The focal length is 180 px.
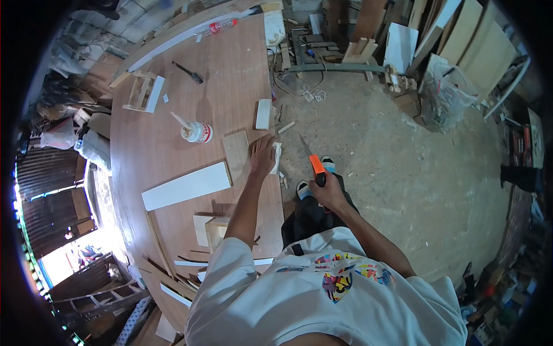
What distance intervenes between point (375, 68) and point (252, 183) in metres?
1.464

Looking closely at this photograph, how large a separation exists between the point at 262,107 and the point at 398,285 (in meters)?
0.680

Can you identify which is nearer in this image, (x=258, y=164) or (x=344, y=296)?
(x=344, y=296)

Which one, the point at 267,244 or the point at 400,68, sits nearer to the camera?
the point at 267,244

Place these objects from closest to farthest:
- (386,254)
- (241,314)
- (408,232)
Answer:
(241,314), (386,254), (408,232)

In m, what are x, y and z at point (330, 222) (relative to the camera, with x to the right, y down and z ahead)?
(0.147, 0.144, 0.564)

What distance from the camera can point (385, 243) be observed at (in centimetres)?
35.6

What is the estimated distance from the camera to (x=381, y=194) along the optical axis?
1428mm

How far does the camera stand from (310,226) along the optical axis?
1.770ft

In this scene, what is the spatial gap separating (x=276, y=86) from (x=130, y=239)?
5.514 ft

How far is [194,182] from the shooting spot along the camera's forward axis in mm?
698

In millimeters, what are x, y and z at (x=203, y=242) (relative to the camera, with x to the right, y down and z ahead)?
(-385, 295, 729)

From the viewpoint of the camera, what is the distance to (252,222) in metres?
0.464

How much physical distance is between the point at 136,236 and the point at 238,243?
108.1 cm

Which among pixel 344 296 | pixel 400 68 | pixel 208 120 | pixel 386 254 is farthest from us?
pixel 400 68

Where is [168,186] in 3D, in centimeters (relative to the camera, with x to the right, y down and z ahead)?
(-57.7, 3.6, 73.5)

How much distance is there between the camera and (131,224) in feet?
2.725

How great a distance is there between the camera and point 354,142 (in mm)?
1376

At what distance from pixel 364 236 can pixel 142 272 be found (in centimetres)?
149.5

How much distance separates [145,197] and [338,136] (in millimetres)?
1450

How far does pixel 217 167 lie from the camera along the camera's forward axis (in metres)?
0.680

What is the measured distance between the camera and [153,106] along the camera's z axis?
2.302 feet

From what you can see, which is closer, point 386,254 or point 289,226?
point 386,254
